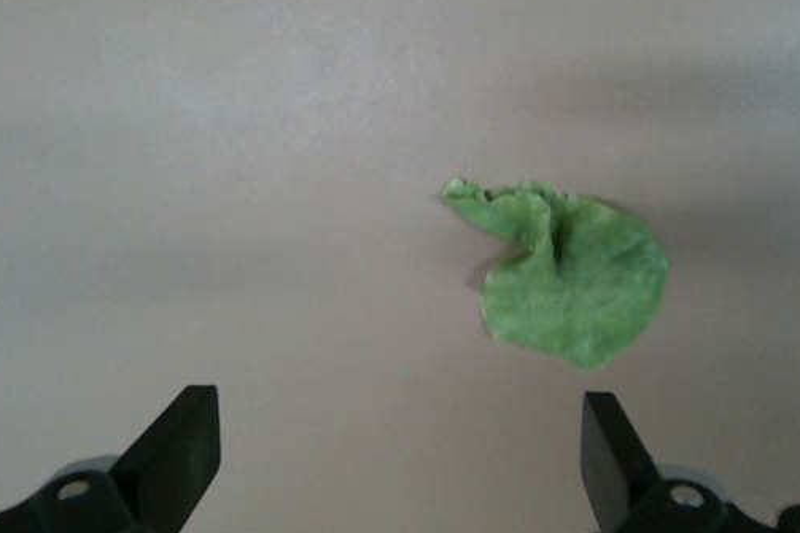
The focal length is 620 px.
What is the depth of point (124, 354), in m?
0.417
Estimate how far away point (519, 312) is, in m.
0.381
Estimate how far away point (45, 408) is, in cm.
42.9
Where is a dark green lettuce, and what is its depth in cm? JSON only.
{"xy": [570, 276], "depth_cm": 37.2}
